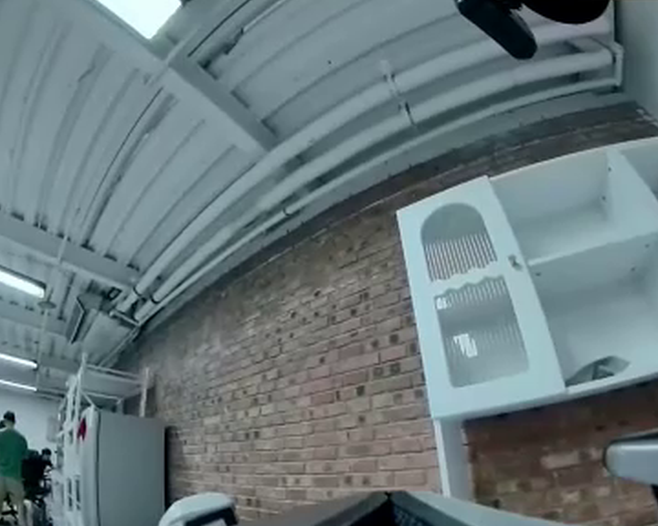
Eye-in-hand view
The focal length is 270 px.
**What's the camera's distance to point (201, 320)?
(A) 6.87 m
(B) 2.02 m
(C) 4.56 m
(D) 3.03 m**
(B)

**What's the camera's distance to point (527, 481)?
(A) 0.84 m
(B) 0.48 m
(C) 0.28 m**
(B)

**What's the camera's distance to point (311, 437)?
(A) 0.99 m
(B) 0.25 m
(C) 0.49 m**
(A)

**What's the camera's distance to point (317, 413)?
(A) 2.06 m
(B) 1.46 m
(C) 0.73 m
(D) 1.03 m**
(D)

**What's the camera's distance to point (223, 269)?
(A) 0.56 m
(B) 2.10 m
(C) 1.09 m**
(B)

